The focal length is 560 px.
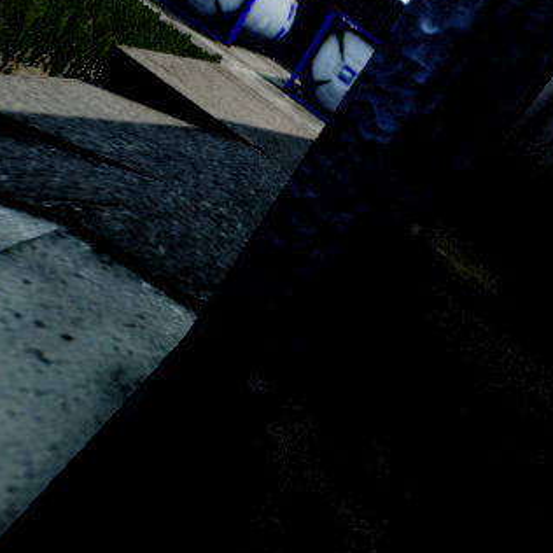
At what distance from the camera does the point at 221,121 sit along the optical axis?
7.36 meters

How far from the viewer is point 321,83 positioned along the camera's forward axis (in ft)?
60.8

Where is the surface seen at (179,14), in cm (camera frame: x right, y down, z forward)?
(-287, -814, 1831)

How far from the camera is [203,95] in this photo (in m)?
8.03

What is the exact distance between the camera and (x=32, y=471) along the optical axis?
1854 millimetres

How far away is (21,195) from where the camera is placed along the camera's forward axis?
344 cm

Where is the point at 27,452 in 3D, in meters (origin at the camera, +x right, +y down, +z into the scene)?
(-0.78, 0.57, 1.90)

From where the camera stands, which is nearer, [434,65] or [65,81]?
[434,65]

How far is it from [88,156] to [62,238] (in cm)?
178

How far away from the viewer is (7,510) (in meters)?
1.71

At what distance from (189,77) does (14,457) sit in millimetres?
7437

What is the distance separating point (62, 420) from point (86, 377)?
267mm

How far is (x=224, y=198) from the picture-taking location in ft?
16.4

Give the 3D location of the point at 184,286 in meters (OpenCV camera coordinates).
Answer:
(-0.51, 0.06, 3.35)

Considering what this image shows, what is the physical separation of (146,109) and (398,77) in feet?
21.7

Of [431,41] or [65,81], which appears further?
[65,81]

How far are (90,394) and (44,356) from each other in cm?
24

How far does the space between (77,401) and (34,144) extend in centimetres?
297

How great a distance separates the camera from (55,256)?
2891mm

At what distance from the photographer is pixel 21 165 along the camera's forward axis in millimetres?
3971
